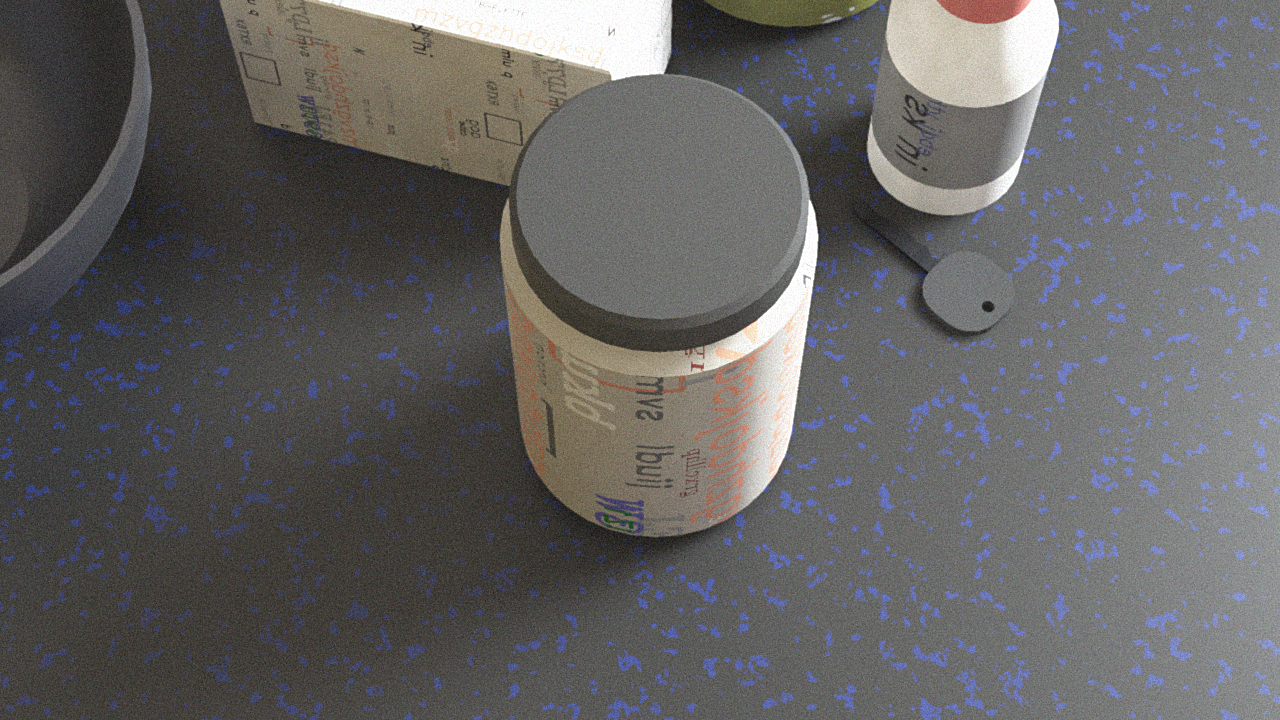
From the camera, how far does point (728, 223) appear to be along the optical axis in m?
0.512

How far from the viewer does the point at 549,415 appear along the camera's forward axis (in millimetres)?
562

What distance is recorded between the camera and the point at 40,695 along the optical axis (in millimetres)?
589

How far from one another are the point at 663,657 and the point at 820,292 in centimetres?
12.6

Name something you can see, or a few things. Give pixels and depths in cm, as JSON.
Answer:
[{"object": "jar", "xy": [657, 300], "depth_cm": 50.2}]

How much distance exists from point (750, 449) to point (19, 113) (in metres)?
0.265

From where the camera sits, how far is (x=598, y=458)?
565 millimetres

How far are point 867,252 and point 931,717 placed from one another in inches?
5.85

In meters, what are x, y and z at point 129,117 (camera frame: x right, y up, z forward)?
(-0.141, 0.067, 0.588)

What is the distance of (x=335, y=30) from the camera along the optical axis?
615mm

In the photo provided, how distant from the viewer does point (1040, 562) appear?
1.991ft

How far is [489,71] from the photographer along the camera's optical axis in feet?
2.004

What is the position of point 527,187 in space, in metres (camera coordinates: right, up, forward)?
(-0.027, 0.042, 0.517)

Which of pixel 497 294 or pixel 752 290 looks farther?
pixel 497 294

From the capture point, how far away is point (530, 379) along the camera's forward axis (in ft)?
1.827

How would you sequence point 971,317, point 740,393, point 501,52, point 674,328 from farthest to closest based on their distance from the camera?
point 971,317, point 501,52, point 740,393, point 674,328

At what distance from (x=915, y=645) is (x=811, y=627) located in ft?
0.096

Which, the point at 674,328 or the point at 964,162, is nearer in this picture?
the point at 674,328
